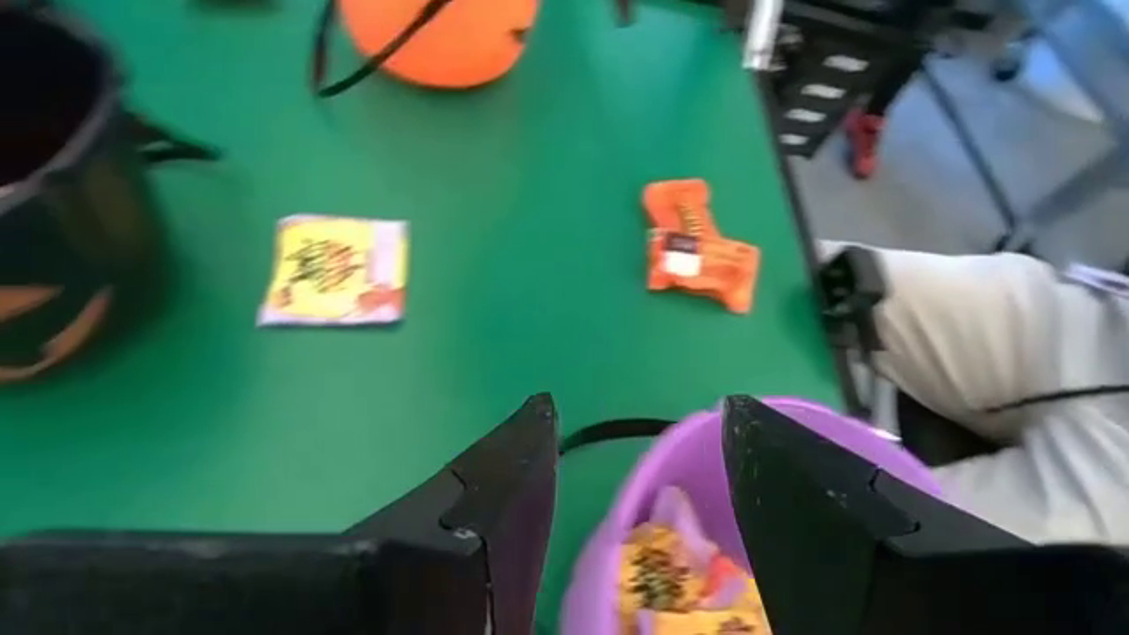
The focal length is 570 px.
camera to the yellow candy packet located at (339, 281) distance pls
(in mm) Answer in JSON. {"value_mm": 368}
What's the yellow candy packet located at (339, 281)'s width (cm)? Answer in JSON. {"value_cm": 8.1}
